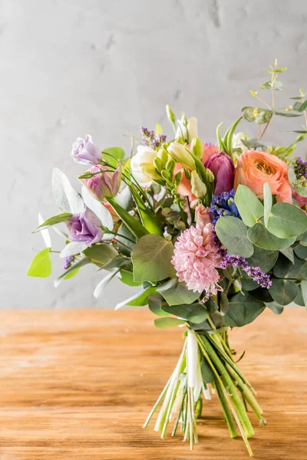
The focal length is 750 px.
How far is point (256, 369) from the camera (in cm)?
96.4
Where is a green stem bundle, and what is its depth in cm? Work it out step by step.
Location: (222, 382)
Edges: (163, 436), (231, 352)
Size in the image = √((231 - 163)² + (436 - 352)²) = 108 px
Actual size ≈ 12.0 cm
Distance = focal length · actual size / size in the image = 750 · 12.0 / 108 = 83.3 cm
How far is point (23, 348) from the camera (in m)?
1.057
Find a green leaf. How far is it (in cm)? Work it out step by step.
Location: (188, 312)
Edges: (162, 307), (208, 315)
Size in the image = √((208 - 162)² + (315 - 307)²) = 47 px
Actual size ≈ 4.8 cm
Distance = focal length · actual size / size in the image = 750 · 4.8 / 47 = 76.6 cm
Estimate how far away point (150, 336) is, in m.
1.094
